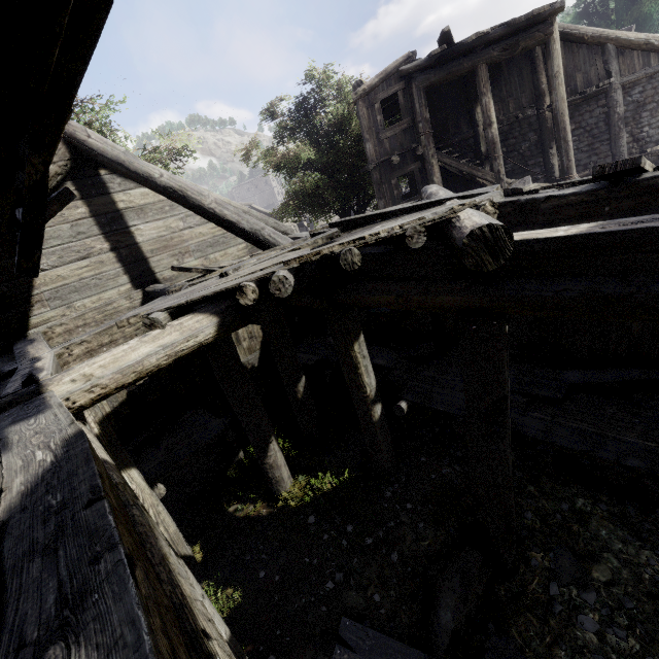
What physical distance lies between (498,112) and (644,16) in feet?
74.4

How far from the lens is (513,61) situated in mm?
13094

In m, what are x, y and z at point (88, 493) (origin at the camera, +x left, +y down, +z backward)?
(1.00, 0.68, -1.37)

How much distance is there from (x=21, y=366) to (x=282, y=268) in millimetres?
3613

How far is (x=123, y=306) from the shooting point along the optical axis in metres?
7.04

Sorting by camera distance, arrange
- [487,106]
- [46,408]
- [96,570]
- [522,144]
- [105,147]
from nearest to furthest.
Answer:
[96,570], [46,408], [105,147], [487,106], [522,144]

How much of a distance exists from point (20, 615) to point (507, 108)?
717 inches

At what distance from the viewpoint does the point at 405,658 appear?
16.5 ft

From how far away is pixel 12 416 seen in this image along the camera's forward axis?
7.99 feet

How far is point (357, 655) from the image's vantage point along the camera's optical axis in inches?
200

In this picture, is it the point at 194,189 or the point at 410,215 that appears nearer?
the point at 410,215

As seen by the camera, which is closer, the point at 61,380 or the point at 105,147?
the point at 61,380

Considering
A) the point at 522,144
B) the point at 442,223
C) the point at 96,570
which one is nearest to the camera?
the point at 96,570

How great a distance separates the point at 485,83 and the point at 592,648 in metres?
15.3

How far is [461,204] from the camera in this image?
346cm

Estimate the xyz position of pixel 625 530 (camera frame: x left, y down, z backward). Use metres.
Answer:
(-5.35, 3.63, -5.95)

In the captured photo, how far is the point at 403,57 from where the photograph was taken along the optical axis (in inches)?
476

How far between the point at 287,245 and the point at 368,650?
6472 mm

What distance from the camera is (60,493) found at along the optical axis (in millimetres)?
1428

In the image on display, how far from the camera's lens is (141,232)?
7.26 metres

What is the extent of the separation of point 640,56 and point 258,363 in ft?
59.1

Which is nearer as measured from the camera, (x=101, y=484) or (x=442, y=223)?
(x=101, y=484)

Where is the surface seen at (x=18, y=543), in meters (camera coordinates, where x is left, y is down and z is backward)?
(1.16, 0.79, -1.22)
